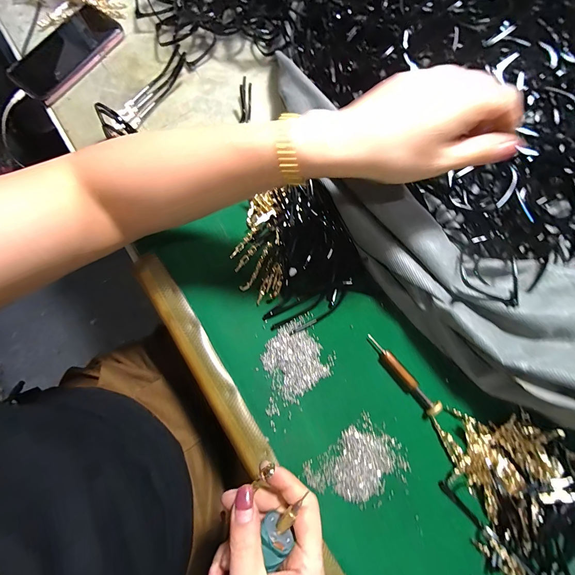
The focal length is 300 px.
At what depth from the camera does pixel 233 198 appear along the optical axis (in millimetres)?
261

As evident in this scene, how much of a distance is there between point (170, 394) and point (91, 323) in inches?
38.77

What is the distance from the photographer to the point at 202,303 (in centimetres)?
34.9

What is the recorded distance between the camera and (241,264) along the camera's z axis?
350mm

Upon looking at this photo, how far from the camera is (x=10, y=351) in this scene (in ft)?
3.658

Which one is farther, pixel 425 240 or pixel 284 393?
pixel 284 393

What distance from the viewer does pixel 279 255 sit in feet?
1.133

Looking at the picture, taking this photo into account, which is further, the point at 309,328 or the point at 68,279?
the point at 68,279

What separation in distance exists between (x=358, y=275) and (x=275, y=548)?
0.251 metres

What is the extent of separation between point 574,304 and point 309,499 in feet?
0.930

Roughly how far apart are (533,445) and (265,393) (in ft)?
0.866

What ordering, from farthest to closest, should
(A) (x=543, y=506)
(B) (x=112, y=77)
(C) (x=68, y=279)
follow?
(C) (x=68, y=279) > (B) (x=112, y=77) > (A) (x=543, y=506)

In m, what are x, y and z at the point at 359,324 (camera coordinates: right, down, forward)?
(0.079, 0.041, 0.332)

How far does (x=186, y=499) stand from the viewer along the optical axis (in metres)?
0.377

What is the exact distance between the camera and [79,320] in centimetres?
119.8

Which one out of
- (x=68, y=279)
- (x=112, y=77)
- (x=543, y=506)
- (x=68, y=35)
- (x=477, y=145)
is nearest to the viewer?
(x=477, y=145)

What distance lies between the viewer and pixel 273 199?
35.4 cm

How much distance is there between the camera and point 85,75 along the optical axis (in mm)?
428

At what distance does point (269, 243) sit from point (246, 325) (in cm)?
9.9

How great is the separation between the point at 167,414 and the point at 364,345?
28.4cm

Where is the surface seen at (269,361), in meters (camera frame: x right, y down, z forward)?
(-0.019, 0.079, 0.324)

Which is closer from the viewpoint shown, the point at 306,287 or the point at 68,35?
the point at 306,287

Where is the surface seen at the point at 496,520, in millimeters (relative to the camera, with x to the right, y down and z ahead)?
(196, 218, 283)
